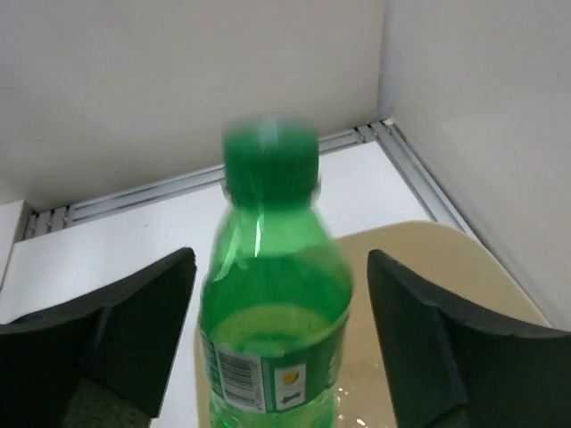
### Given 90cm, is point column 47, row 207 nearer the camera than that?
yes

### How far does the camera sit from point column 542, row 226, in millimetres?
about 408mm

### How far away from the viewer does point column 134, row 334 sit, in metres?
about 0.093m

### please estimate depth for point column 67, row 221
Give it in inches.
about 25.8in

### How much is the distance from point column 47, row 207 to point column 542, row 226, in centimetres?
about 83.4cm

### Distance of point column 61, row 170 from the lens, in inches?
about 25.2in

